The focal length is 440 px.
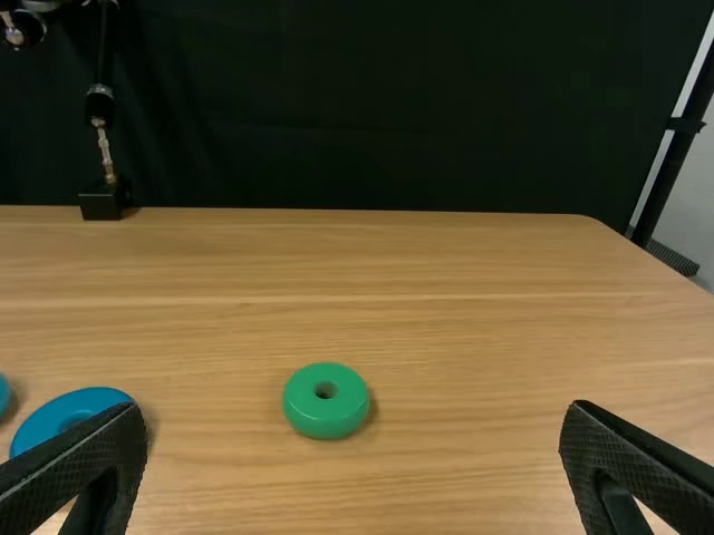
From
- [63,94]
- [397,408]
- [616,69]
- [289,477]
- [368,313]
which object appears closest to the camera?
[289,477]

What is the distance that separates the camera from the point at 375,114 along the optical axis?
2.178ft

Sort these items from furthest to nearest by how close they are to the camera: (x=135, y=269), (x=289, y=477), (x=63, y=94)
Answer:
(x=63, y=94) → (x=135, y=269) → (x=289, y=477)

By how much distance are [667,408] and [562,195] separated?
52.6 cm

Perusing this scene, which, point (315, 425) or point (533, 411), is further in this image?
point (533, 411)

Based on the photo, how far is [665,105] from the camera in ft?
2.339

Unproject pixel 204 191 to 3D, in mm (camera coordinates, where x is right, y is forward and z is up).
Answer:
(-231, 690, 125)

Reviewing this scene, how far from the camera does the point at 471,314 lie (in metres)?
0.418

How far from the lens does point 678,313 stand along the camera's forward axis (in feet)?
1.448

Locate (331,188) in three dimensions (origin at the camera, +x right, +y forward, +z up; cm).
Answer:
(-3.0, 71.2, 13.2)

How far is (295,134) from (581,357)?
1.630 ft

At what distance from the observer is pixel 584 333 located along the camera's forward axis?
0.402 meters

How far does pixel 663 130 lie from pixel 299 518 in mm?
844

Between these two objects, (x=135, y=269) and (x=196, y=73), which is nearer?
(x=135, y=269)

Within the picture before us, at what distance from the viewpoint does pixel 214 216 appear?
1.901ft

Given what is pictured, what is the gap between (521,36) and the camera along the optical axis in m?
0.634

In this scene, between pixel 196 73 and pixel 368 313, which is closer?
pixel 368 313

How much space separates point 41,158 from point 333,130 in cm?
43.4

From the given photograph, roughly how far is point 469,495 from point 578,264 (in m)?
0.371

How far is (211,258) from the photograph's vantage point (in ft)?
1.570

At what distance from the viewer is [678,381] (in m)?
0.351

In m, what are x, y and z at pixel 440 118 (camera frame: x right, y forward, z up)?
(0.141, 0.679, 0.237)

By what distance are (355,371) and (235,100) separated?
471 millimetres
